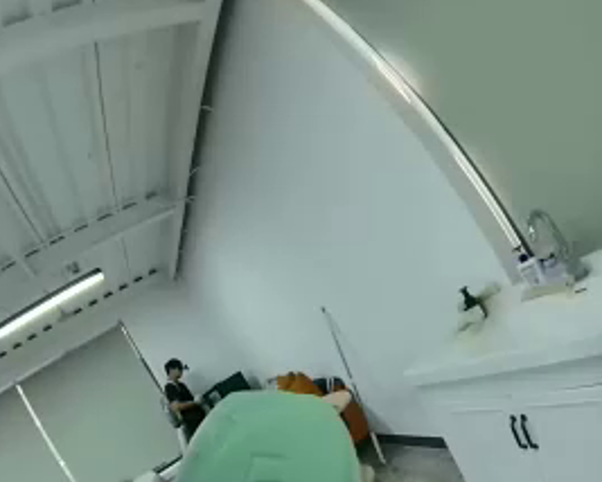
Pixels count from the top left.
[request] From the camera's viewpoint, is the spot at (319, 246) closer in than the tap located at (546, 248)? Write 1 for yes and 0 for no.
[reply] 0
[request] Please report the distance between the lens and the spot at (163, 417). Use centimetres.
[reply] approx. 385.7 centimetres
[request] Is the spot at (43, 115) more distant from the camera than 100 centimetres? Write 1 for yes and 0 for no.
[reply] 1
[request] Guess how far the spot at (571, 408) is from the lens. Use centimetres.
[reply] approx. 67.4 centimetres
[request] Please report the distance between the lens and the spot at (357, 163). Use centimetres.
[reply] approx. 165.9 centimetres
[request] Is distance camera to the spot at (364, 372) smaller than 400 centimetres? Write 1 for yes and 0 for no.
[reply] 1
